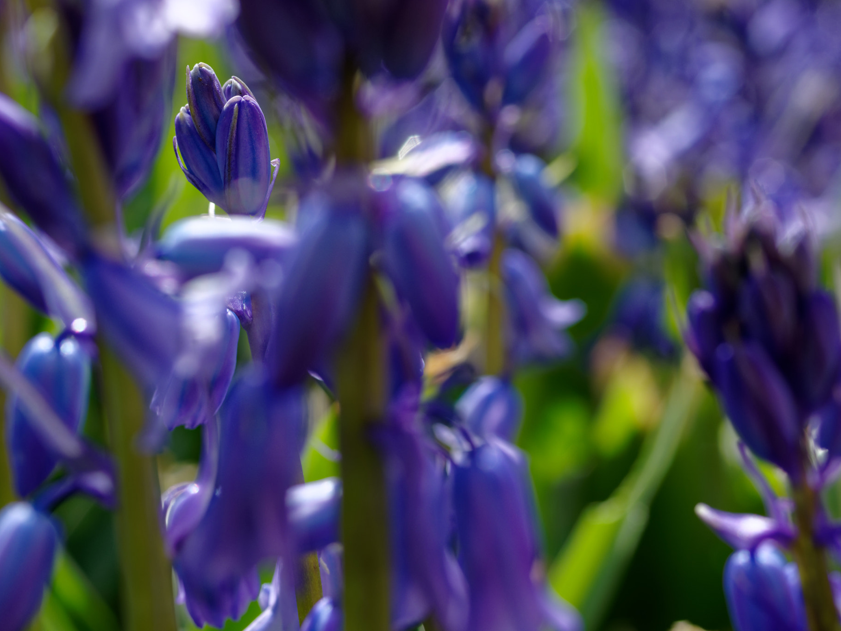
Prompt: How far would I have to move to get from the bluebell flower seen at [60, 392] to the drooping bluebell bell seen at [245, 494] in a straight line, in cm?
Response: About 3.5 centimetres

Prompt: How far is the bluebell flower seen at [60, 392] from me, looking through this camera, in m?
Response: About 0.124 metres

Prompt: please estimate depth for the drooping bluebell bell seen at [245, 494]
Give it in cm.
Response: About 9.7 centimetres

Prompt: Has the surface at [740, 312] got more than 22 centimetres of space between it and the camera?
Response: No

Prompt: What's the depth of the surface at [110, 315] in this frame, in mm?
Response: About 97 millimetres

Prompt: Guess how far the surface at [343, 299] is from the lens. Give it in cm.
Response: About 9.5 centimetres

